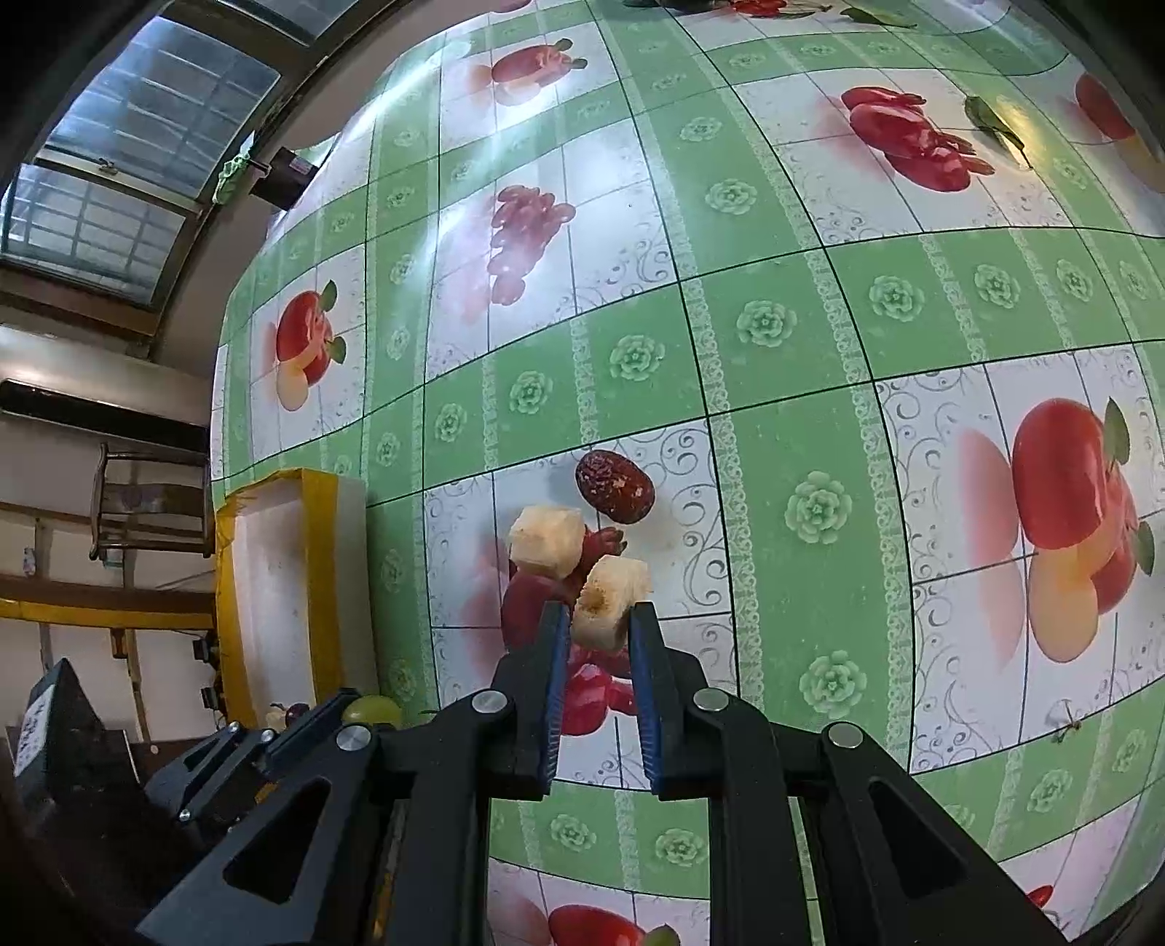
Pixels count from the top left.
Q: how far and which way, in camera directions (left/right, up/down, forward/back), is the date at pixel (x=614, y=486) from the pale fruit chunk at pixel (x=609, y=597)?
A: Right: 0.1 in, up: 1.2 in and forward: 1.1 in.
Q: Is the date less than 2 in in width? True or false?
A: True.
